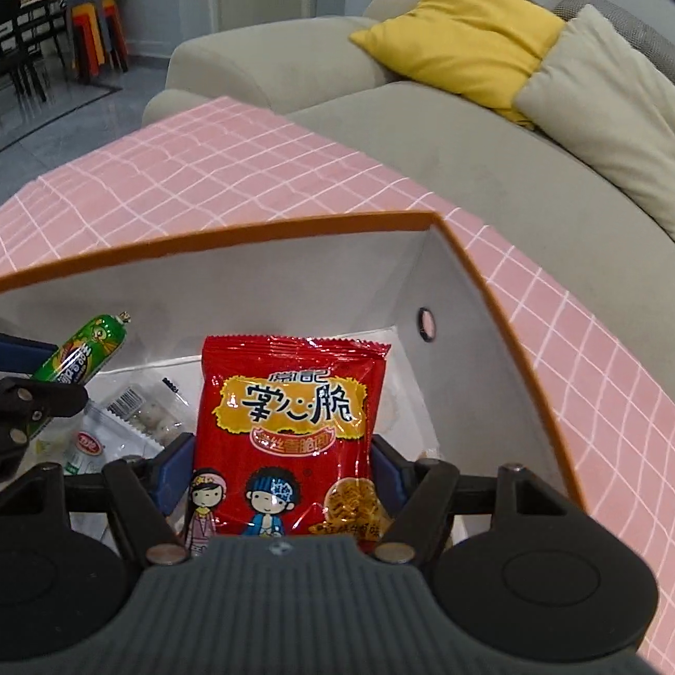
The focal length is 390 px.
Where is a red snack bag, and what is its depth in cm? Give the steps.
Position in the image: (288, 408)
Edge pixels: (196, 445), (369, 445)
Size in the image = 369 - 196 = 173 px
Actual size ~ 5.9 cm
Distance = focal length * actual size / size in the image = 390 * 5.9 / 173 = 13.3 cm
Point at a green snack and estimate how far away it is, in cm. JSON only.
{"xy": [92, 345], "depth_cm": 18.1}
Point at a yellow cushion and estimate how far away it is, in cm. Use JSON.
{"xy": [478, 50], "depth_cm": 51.3}
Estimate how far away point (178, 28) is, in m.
1.522
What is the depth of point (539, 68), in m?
0.464
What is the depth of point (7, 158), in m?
1.334
